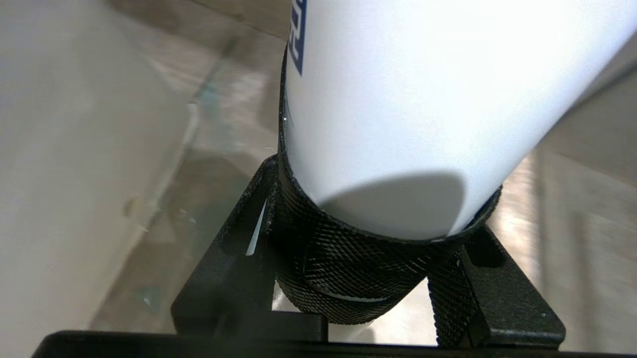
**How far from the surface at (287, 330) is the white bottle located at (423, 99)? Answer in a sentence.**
In the real scene, the white bottle located at (423, 99) and the surface at (287, 330) are separated by 4.9 centimeters, point to point.

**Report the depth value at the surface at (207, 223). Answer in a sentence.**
The estimated depth of the surface at (207, 223) from the camera is 31.2 centimeters.

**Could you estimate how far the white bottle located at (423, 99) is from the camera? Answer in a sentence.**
From the viewpoint of this photo, the white bottle located at (423, 99) is 4.7 centimeters away.

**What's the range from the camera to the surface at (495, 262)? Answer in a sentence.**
In this image, the depth of the surface at (495, 262) is roughly 8.5 centimeters.

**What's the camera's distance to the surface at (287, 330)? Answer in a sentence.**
The surface at (287, 330) appears at a camera distance of 6.2 centimeters.

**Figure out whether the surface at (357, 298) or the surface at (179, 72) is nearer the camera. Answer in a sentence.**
The nearer to the camera, of the surface at (179, 72) and the surface at (357, 298), is the surface at (357, 298).

